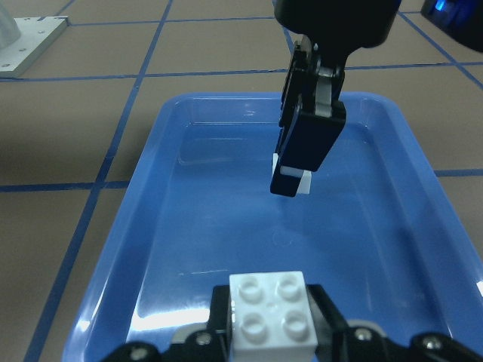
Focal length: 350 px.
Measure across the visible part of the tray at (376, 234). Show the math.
Physical size ≈ 26.3 cm
Edges: (112, 228), (458, 220)
Apparent size = √((458 − 112)² + (228 − 220)²) = 346 px
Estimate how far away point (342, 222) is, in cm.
30.8
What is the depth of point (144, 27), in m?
0.69
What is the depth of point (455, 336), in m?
0.23
